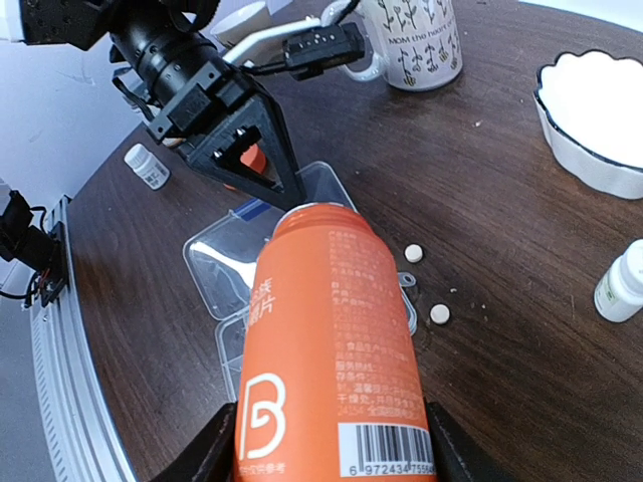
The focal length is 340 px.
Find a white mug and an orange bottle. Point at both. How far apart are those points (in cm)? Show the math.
White mug: pixel (414, 37), depth ≈ 25.3 cm
Orange bottle: pixel (332, 404), depth ≈ 6.5 cm
Gap across the image ≈ 22.1 cm
Depth gap = 25.3 - 6.5 = 18.8 cm
Distance = √(gap across the image² + depth gap²) = √(22.1² + 18.8²) = 29.0 cm
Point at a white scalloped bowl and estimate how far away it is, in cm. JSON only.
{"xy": [588, 95], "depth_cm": 20.7}
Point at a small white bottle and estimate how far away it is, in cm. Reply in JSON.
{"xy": [144, 163], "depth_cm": 37.3}
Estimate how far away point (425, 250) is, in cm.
22.0
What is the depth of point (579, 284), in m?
0.165
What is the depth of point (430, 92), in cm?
30.2
